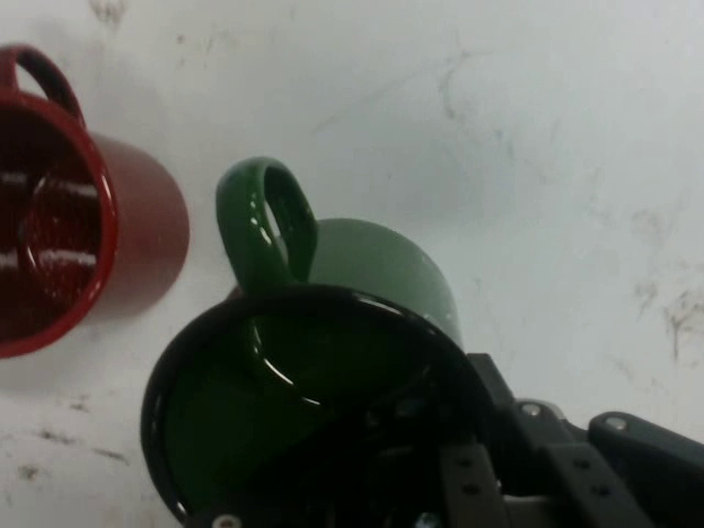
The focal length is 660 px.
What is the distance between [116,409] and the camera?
13.32 inches

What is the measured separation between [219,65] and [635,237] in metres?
0.21

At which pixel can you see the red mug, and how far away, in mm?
(77, 259), 328 mm

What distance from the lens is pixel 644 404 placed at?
30.5 centimetres

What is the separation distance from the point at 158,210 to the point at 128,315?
58 mm

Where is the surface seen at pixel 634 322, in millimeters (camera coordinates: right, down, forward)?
(128, 27, 305)

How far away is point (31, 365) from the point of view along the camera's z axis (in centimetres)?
34.4

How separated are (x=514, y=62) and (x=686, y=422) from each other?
0.18m

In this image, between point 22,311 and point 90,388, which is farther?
point 90,388

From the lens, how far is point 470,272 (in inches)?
12.38

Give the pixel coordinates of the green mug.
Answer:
(363, 329)

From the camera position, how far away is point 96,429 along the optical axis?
1.116 feet

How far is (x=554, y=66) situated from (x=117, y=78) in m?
0.21

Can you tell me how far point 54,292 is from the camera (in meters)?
0.33

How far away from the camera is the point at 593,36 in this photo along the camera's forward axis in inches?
12.09

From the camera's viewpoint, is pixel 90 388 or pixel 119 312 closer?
pixel 119 312

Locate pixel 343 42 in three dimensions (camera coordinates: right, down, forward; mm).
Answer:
(-4, -106, 321)

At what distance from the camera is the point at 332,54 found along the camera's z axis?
0.32m
